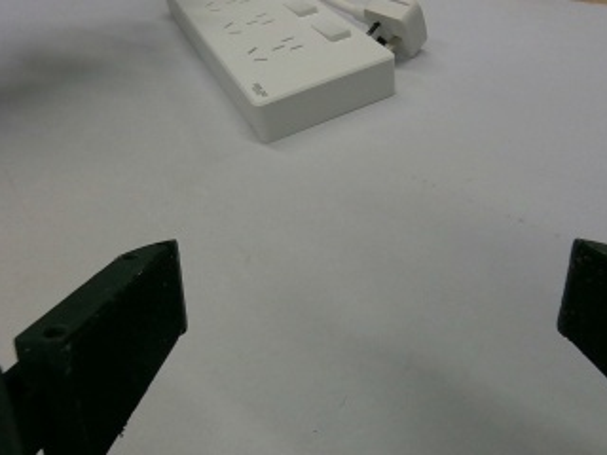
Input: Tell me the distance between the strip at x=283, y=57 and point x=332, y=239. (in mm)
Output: 120 millimeters
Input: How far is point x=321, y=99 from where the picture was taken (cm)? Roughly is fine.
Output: 22 centimeters
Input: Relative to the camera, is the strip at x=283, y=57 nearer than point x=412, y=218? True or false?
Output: False
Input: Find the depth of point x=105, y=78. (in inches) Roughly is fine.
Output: 12 inches
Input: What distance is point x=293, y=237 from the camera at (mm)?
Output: 180 millimeters
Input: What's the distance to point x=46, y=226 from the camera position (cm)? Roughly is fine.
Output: 21 centimeters
